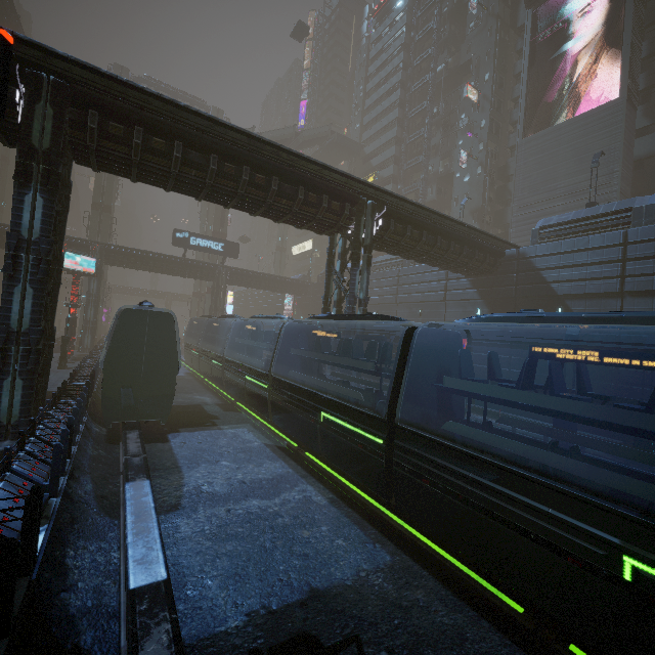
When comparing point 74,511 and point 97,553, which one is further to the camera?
point 74,511

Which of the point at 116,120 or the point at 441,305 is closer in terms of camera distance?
the point at 116,120

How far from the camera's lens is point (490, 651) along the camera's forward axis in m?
5.93

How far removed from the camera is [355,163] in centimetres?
6212

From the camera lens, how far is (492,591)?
7.13m

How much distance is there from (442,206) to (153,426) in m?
46.6

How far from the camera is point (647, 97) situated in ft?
97.6

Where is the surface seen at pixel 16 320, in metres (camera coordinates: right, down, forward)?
(-10.03, -0.21, 10.57)

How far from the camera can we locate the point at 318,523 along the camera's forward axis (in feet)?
31.0

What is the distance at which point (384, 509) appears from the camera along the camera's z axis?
10125 mm

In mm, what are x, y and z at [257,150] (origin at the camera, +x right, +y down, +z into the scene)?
(-3077, -7749, 14375)

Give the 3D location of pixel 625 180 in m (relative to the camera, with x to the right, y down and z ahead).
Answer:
(26.42, -13.00, 29.00)

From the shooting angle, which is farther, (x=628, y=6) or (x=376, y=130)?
(x=376, y=130)

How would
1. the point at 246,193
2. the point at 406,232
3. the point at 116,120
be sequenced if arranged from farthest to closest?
the point at 406,232
the point at 246,193
the point at 116,120

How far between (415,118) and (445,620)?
2398 inches

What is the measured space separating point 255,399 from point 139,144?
12.2 m

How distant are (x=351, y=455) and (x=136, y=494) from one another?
6.03m

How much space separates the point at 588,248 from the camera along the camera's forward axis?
66.1 ft

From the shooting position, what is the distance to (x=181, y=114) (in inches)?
484

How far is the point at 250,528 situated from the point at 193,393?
60.4 ft

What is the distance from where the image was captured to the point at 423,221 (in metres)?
19.6

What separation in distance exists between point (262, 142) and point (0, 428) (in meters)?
13.8

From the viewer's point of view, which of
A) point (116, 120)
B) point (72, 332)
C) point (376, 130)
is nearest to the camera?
point (116, 120)
